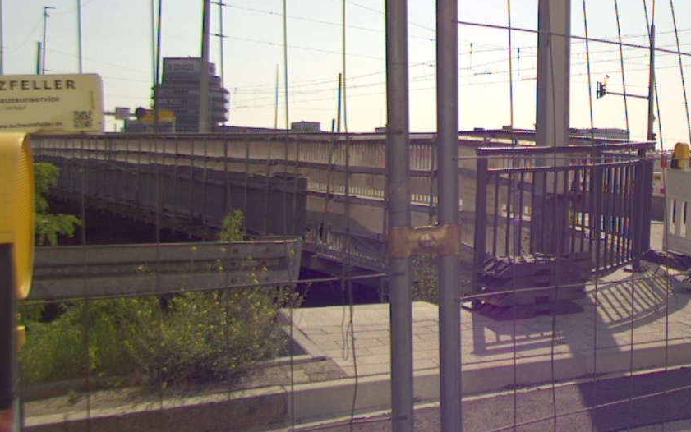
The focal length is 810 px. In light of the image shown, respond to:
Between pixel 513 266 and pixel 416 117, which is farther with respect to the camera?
pixel 513 266

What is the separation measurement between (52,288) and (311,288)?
3611 centimetres

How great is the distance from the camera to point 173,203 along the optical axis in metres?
22.4

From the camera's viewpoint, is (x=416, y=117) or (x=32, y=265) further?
(x=32, y=265)

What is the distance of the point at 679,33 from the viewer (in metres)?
1.97

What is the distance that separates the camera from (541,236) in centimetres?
891

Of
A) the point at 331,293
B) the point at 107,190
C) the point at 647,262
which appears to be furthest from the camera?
the point at 331,293

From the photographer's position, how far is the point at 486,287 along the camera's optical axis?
6635mm

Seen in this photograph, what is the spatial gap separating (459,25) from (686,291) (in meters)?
6.31

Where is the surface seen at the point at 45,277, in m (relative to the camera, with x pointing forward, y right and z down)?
(5.51, -1.79, 0.34)

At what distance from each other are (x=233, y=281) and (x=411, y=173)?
4.35m

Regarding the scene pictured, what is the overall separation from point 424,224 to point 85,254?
6.61m

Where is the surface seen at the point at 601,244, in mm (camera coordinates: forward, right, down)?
(9799, 3183, 359)

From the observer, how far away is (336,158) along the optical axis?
14.8 metres

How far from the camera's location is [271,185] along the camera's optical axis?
17.1 m

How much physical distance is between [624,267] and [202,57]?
103 feet

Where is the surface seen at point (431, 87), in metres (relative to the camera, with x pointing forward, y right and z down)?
(1.45, 0.15, -0.22)

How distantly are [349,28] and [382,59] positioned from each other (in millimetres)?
86

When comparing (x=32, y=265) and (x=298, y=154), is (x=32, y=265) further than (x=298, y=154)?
No

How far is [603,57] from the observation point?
1657 mm

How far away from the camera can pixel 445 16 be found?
1.40 metres

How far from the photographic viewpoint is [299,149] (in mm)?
16041

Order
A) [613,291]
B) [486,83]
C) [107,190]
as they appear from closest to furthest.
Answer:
[486,83], [613,291], [107,190]
